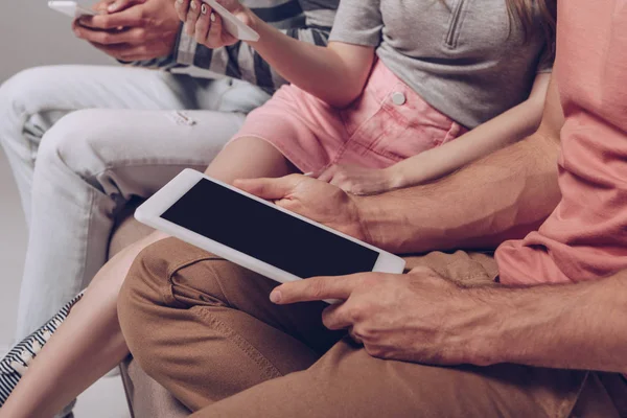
nearest to cam (the tablet seen at column 258, row 232|the point at column 41, row 279)	The tablet seen at column 258, row 232.
d(the point at column 524, row 294, the tablet seen at column 258, row 232)	22.1 centimeters.
distance from camera to the point at column 59, row 185	112.0 centimeters.
est. distance the point at column 59, row 185 to the point at column 41, row 279	11.0 centimeters.
the point at column 349, row 356 depth value	80.7 centimeters.
the point at column 524, row 294 depth (from camera)	78.9 centimeters.
